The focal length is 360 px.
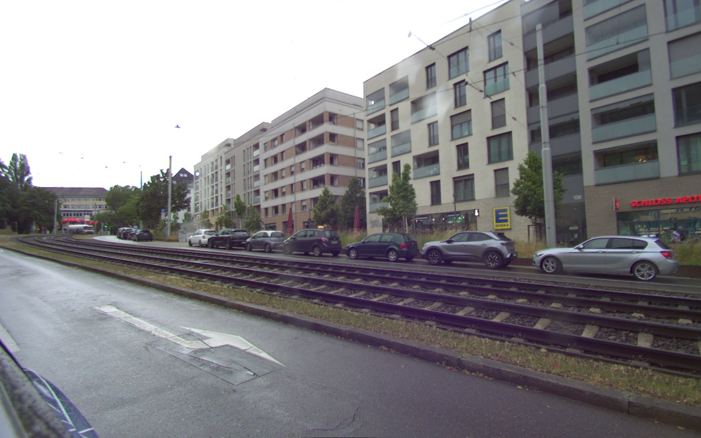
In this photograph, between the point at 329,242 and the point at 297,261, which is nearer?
the point at 297,261

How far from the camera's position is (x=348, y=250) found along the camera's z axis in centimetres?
1956

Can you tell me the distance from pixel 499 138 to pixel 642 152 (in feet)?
32.0

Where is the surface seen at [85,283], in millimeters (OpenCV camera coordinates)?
(-6932, 1711, 9721)

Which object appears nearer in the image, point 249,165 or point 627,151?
point 627,151

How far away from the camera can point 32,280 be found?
1030 centimetres

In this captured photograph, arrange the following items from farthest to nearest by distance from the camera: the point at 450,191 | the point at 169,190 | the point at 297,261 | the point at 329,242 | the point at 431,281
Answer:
the point at 169,190
the point at 450,191
the point at 329,242
the point at 297,261
the point at 431,281

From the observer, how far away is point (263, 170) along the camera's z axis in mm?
66294

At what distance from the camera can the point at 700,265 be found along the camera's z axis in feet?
41.7

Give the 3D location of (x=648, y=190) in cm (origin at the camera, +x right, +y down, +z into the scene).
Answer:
(1883, -164, 2262)

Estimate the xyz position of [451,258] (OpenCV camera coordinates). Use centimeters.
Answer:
(468, 176, 1605)

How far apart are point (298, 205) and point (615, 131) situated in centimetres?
4084

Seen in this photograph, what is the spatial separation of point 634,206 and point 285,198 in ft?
150

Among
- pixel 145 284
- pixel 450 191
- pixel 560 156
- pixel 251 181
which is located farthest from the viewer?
pixel 251 181

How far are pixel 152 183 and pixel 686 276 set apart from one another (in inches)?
2044

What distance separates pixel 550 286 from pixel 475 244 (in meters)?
6.47

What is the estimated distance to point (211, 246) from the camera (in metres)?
29.8

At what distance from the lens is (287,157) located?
59.1m

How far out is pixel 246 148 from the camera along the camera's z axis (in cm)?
7244

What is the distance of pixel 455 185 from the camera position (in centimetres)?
3426

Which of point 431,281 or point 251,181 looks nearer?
point 431,281

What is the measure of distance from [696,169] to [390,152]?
25116mm

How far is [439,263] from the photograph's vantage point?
16334 mm
